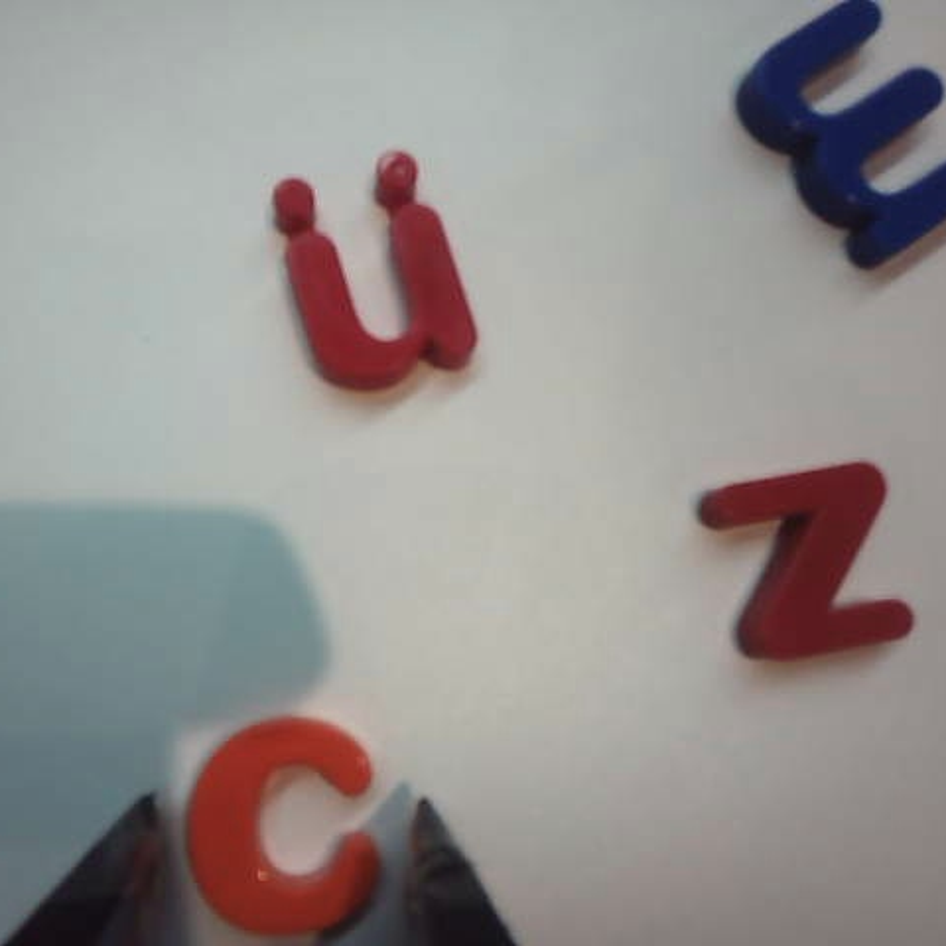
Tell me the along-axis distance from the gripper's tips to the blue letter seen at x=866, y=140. 6.4 centimeters
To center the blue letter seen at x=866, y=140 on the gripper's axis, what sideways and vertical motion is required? Right: 7.5 centimeters, up: 6.0 centimeters
